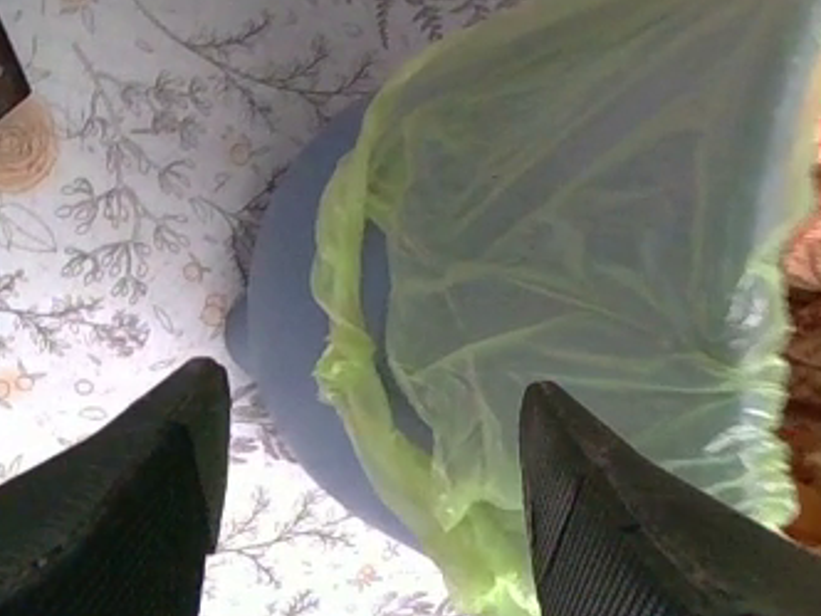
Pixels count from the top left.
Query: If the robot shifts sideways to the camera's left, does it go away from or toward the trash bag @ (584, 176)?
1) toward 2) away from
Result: 2) away from
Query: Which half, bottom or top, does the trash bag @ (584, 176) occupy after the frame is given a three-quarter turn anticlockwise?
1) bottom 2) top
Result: 1) bottom
